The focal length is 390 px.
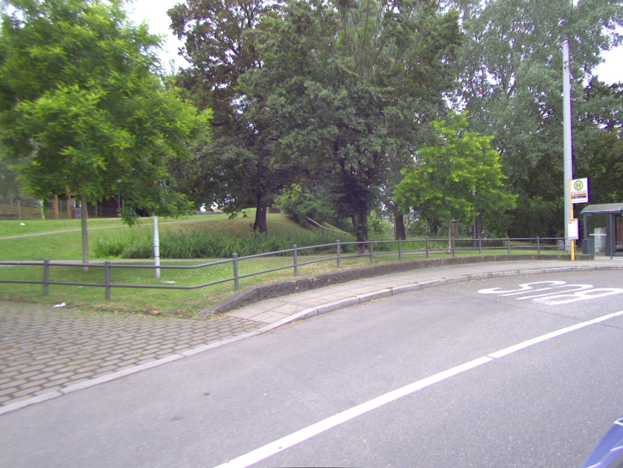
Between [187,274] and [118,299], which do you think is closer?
[118,299]

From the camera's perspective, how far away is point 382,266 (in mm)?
11010

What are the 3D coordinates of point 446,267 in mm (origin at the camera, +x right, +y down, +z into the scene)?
(4363, 1049, 12428)

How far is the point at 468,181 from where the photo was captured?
1812 centimetres

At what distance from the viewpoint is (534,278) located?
37.0ft

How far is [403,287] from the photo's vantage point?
8.93 m

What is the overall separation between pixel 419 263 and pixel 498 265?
3032 mm

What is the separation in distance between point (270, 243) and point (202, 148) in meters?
5.62

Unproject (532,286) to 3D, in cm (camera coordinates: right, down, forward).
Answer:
(567, 128, 983)

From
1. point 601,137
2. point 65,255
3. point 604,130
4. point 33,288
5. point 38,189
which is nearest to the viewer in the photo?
point 33,288

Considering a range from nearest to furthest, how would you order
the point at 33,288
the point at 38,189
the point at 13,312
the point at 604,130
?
the point at 13,312
the point at 33,288
the point at 38,189
the point at 604,130

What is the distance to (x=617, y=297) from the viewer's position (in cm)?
812

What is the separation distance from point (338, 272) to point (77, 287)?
5.75 meters

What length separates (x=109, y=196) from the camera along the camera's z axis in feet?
44.4

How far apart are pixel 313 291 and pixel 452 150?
1379 cm

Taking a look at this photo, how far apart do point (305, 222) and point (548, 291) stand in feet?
84.5

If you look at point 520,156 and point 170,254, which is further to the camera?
point 520,156

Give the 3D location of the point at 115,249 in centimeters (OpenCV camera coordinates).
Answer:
(-905, 70, 1802)

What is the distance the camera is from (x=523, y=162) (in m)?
27.0

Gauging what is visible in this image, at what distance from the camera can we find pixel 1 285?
8769mm

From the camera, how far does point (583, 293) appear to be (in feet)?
28.6

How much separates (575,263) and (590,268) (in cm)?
67
